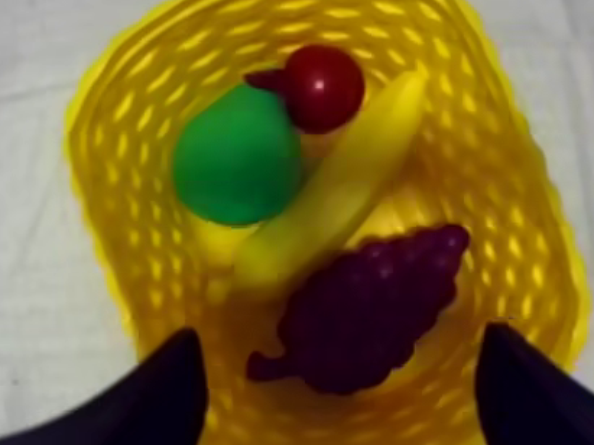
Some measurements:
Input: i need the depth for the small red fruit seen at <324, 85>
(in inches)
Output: About 11 inches.
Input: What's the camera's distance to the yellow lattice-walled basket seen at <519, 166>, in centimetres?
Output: Approximately 23 centimetres.
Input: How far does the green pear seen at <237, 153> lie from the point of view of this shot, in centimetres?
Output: 26 centimetres from the camera.
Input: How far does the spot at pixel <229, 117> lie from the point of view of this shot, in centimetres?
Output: Close to 27 centimetres.
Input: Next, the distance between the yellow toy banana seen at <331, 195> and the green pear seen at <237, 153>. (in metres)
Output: Somewhere around 0.05 metres.
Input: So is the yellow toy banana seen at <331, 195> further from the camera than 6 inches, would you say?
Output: yes
